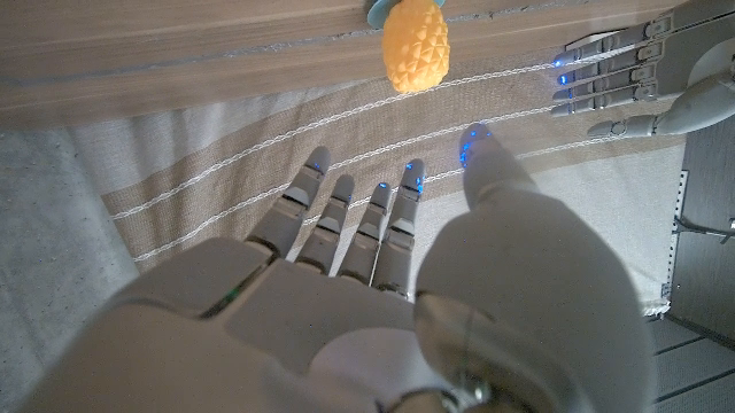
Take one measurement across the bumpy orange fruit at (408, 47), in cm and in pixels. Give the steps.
Actual span ≈ 8.1 cm
Edge pixels: (381, 47), (449, 47)
Span in the image = 449 − 381 = 68 px
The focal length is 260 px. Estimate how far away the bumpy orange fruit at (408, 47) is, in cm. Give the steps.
Distance = focal length × actual span ÷ span in the image = 260 × 8.1 ÷ 68 = 31.0 cm
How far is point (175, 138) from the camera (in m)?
0.592
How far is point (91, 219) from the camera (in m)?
0.604
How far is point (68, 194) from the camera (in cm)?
57.3
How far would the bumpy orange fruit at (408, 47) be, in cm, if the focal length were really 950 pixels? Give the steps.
Distance = focal length × actual span ÷ span in the image = 950 × 8.1 ÷ 68 = 113.2 cm
